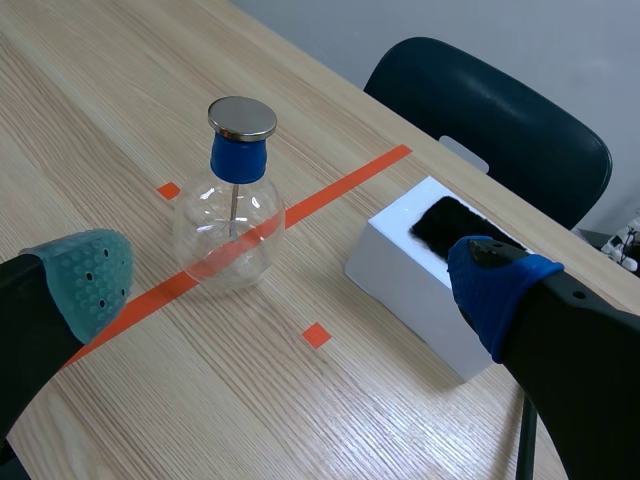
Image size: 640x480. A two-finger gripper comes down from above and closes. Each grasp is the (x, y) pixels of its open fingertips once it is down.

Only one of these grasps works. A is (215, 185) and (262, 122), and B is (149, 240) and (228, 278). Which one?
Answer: A

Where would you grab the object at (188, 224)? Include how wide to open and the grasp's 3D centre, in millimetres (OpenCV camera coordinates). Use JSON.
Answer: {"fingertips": [[188, 156], [284, 169]], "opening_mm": 67, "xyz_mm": [-63, -54, 280]}

